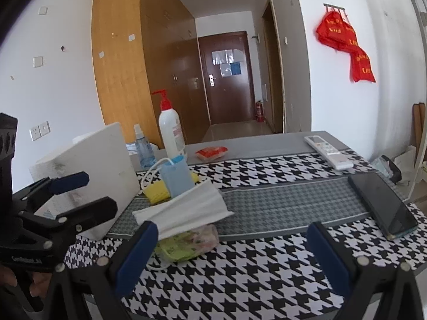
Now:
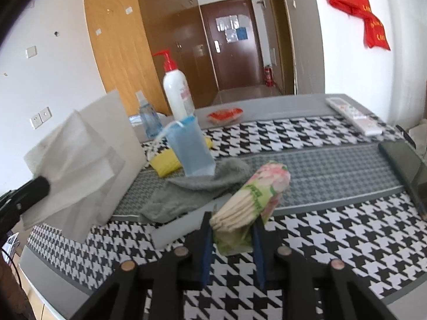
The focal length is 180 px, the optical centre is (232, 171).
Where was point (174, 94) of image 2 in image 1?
[167, 131]
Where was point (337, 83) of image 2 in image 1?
[324, 118]
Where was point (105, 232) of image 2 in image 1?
[100, 246]
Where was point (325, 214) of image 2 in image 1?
[290, 238]
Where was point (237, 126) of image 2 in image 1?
[221, 163]
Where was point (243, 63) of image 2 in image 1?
[236, 98]
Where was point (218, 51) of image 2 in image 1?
[212, 85]
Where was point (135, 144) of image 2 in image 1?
[131, 173]
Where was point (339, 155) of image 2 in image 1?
[309, 188]
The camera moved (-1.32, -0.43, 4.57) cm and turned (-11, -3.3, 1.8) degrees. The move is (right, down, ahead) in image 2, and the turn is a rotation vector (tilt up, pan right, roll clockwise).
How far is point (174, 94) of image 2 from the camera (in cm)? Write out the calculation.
In image 1: (167, 131)
Lens distortion: too large to triangulate
Depth by eye ≈ 33.5 cm
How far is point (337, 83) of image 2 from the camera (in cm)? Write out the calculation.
In image 1: (324, 118)
Lens distortion: too large to triangulate
Depth by eye ≈ 105.2 cm
